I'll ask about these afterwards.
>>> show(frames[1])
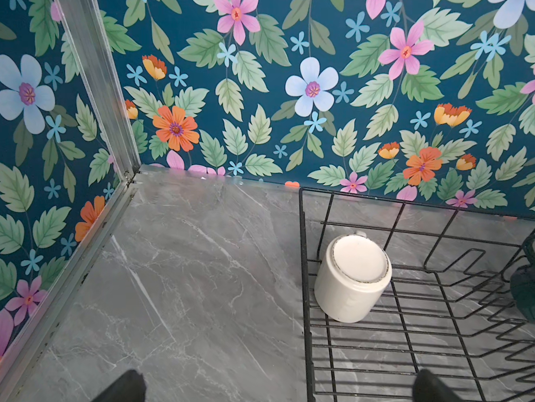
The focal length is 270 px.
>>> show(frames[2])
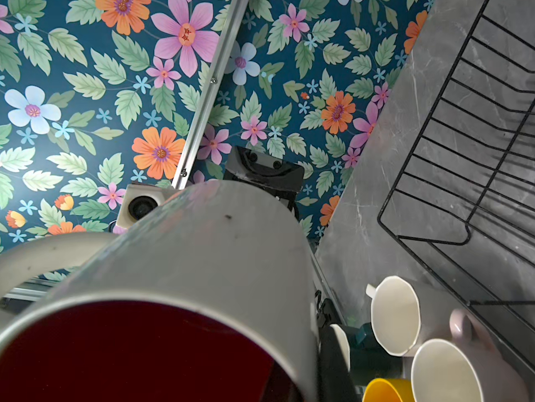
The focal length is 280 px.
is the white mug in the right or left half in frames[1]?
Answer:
Right
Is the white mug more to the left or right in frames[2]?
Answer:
Right
